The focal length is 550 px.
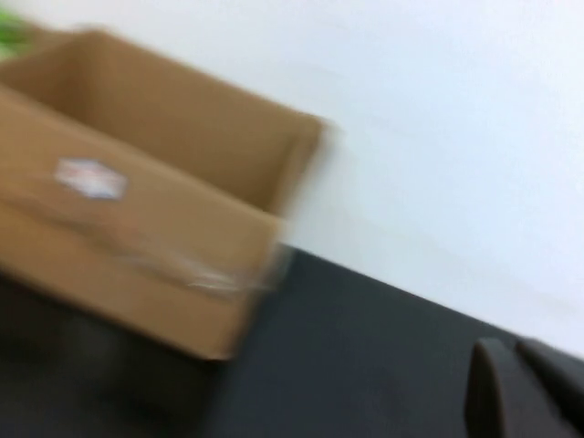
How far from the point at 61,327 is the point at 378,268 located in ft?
1.193

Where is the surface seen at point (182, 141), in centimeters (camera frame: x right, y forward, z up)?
(-11.6, 60.2, 9.7)

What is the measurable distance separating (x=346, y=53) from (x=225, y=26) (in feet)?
0.405

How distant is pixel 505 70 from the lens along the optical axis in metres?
0.520

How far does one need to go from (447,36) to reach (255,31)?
184 millimetres

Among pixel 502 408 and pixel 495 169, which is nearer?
pixel 502 408

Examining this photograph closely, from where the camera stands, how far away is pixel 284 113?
560mm

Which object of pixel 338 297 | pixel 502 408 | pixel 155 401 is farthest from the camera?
pixel 338 297

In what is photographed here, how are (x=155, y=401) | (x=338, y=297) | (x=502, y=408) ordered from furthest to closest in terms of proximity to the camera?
1. (x=338, y=297)
2. (x=155, y=401)
3. (x=502, y=408)

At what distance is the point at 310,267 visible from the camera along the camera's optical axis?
0.648m

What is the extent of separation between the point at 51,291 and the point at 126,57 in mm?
243

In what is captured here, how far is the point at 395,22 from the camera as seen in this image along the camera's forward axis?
1.704ft

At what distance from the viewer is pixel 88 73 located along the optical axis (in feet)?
1.869

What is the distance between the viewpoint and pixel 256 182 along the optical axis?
608 mm

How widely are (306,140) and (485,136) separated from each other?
0.179 meters

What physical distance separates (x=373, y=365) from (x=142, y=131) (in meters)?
0.348

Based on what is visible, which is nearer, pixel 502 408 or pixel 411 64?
pixel 502 408

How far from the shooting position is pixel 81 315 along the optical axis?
1.576 ft

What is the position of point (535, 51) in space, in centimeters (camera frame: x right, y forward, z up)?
(22.2, 50.6, 16.3)

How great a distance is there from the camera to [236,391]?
0.488m

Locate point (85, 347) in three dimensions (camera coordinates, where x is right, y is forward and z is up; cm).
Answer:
(-16.8, 45.8, -9.6)

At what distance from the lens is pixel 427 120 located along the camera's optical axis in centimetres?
56.1
